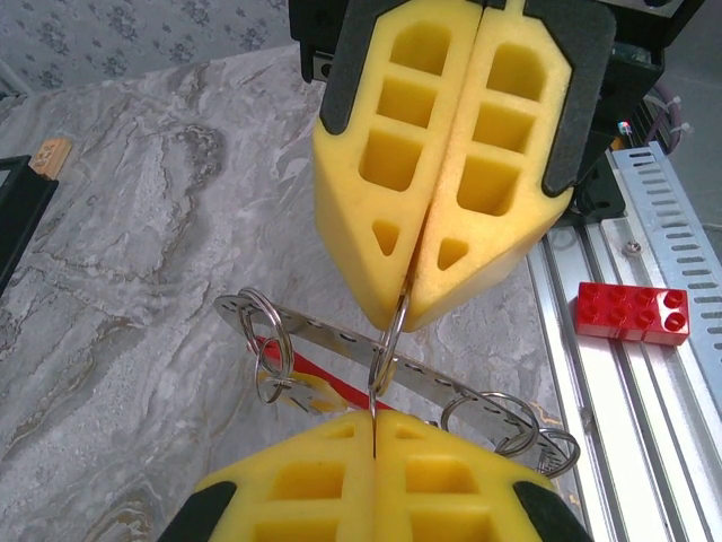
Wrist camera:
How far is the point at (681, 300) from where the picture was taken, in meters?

0.28 m

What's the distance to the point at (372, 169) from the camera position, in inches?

4 in

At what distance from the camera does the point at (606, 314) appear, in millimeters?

291 mm

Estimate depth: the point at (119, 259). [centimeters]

43 cm

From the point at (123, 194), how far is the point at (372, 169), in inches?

19 in

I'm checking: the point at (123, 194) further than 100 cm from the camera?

No

